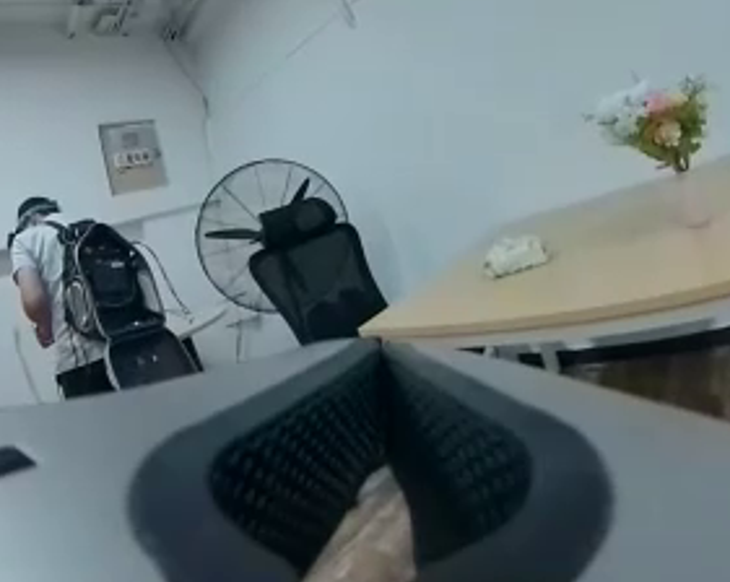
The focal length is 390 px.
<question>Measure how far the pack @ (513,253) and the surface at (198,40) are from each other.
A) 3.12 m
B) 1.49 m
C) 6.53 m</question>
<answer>A</answer>
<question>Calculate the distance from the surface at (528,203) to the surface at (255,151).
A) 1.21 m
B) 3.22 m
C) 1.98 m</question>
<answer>C</answer>
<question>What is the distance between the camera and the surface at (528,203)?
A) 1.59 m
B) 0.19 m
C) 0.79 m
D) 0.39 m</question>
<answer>A</answer>
